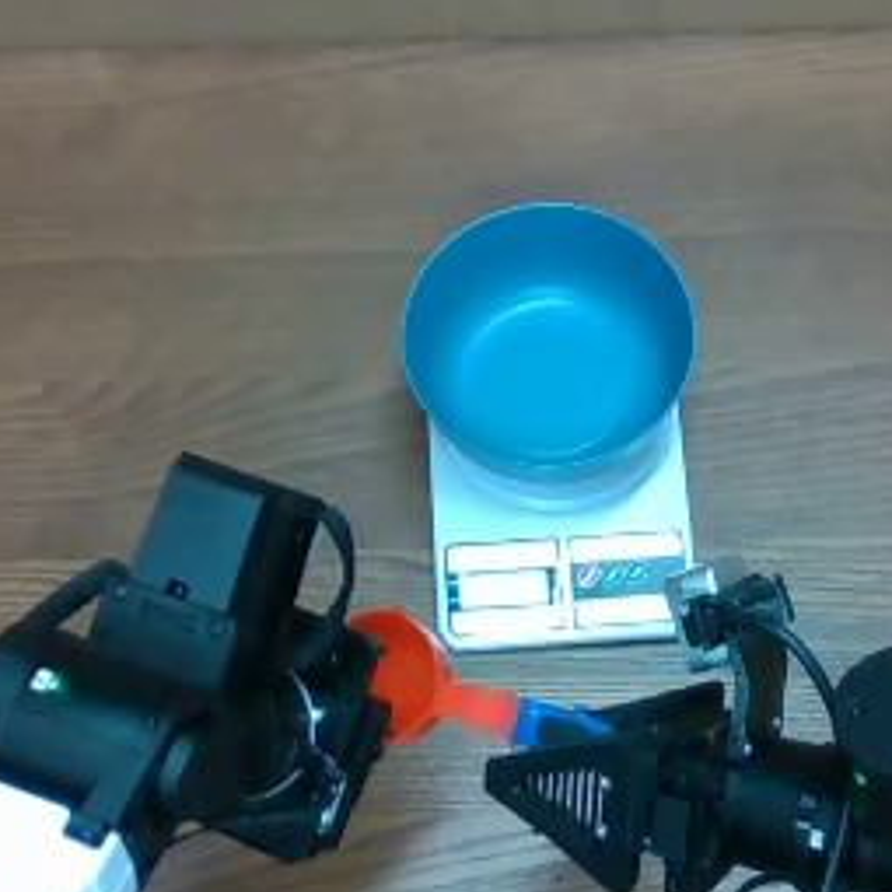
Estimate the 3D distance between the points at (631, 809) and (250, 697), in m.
0.16
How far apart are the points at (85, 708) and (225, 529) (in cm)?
8.7
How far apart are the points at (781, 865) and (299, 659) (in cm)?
21.6
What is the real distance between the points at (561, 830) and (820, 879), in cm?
10.8
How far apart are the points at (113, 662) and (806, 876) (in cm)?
29.3
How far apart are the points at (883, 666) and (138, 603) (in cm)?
26.5
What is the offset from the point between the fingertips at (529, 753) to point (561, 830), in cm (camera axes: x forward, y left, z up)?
-4.8, -1.3, -2.7
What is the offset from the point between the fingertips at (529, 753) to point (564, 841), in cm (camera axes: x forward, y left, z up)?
-4.8, -1.4, -3.2
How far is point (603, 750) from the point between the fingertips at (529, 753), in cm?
7.9
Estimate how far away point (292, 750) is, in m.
0.63
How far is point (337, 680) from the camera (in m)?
0.66
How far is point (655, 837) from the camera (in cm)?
64.6
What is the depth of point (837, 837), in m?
0.62
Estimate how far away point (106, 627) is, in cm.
55.3
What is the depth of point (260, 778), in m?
0.62
